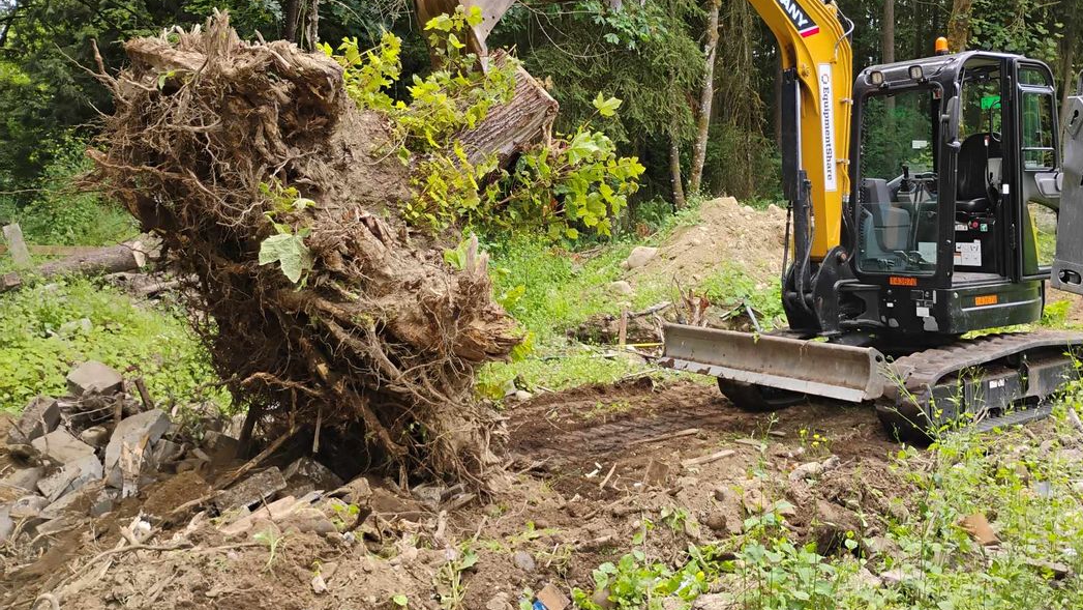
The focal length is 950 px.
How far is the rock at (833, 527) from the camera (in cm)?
478.5
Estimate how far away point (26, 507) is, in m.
5.094
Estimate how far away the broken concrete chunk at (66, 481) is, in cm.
544.5
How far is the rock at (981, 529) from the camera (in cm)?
453.5
